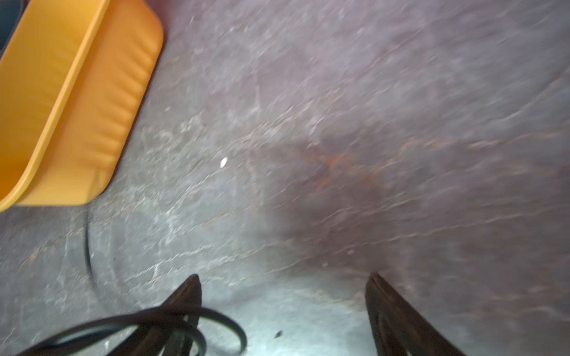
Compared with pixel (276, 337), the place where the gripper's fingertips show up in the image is higher.
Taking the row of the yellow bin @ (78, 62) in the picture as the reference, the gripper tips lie below it.
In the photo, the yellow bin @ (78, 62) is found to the left of the gripper.
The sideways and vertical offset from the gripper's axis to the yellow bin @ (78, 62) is 16 centimeters left and 9 centimeters up.
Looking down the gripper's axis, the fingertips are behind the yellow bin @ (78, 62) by 13 centimeters.
